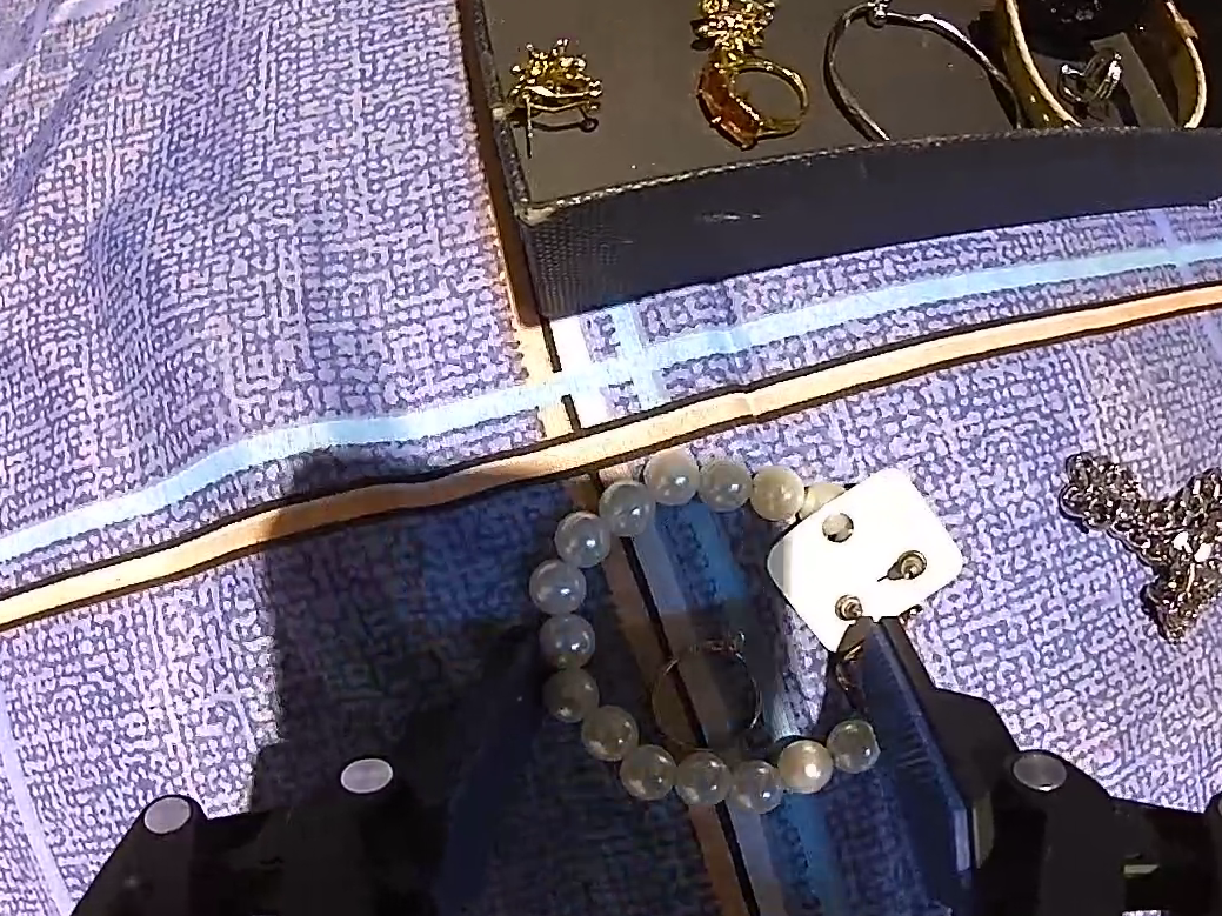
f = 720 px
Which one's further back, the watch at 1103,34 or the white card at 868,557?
the watch

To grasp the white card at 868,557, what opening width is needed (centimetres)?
3.0 centimetres

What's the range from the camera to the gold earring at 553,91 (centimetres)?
13.8 centimetres

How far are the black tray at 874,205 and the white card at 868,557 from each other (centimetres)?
6.5 centimetres

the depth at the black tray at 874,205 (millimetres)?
127 millimetres

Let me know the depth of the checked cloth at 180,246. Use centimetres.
12.3 centimetres

